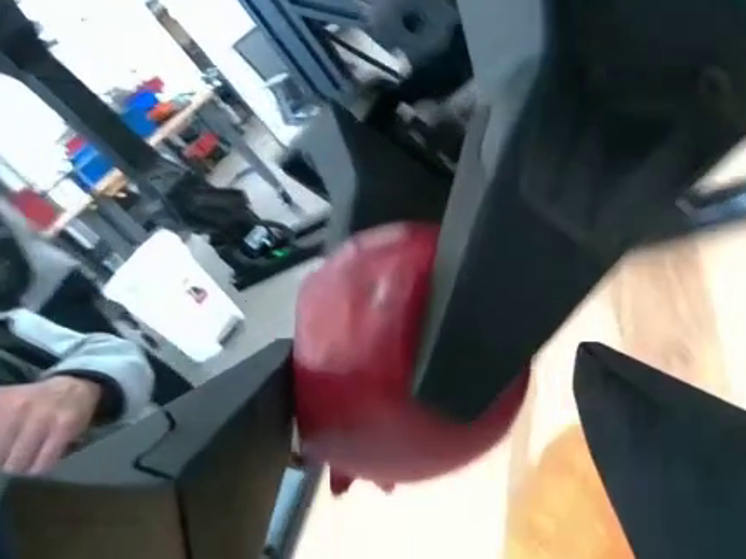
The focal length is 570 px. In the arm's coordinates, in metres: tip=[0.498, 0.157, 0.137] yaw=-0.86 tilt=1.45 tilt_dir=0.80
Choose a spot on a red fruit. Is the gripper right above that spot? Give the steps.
Red fruit: at (370, 370)
Spot straight below the gripper: below the picture
Offset right in the picture ≈ -0.004 m
Offset up in the picture ≈ -0.016 m, after correcting for the viewing angle (in raw pixels, the point is above the landing spot)
Picture right, in the arm's axes = (cos(yaw), sin(yaw)) = (cos(-0.86), sin(-0.86)) = (0.652, -0.758)
Picture up, in the arm's axes = (-sin(yaw), cos(yaw)) = (0.758, 0.652)
Move = offset right × picture right + offset up × picture up = -0.004 × (0.652, -0.758) + (-0.016) × (0.758, 0.652) = (-0.015, -0.007) m
Goal = tip + move = (0.498, 0.157) + (-0.015, -0.007) = (0.483, 0.150) m
Length of the move = √((-0.015)² + (-0.007)²) = 0.017 m
Lined up (within 0.02 m)? 0.017 < 0.02, so yes
